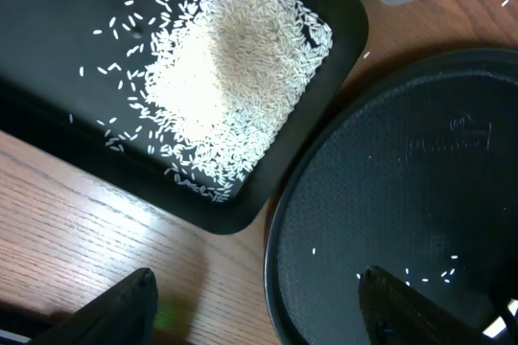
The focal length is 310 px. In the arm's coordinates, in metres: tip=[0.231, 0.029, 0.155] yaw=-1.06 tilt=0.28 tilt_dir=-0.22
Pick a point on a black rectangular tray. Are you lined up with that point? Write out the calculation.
Black rectangular tray: pixel (23, 42)
Spot straight below the gripper: (219, 164)
Error right in the picture ~ -0.130 m
Error up in the picture ~ 0.088 m
Picture right, in the arm's axes = (cos(yaw), sin(yaw)) = (cos(-1.06), sin(-1.06)) = (0.489, -0.872)
Picture up, in the arm's axes = (-sin(yaw), cos(yaw)) = (0.872, 0.489)
Move = error right * picture right + error up * picture up = -0.130 * (0.489, -0.872) + 0.088 * (0.872, 0.489) = (0.013, 0.156) m
New position = tip + move = (0.231, 0.029) + (0.013, 0.156) = (0.244, 0.185) m
Distance to move = sqrt(0.013**2 + 0.156**2) = 0.157 m
Lined up (within 0.02 m)? 0.157 >= 0.02, so no
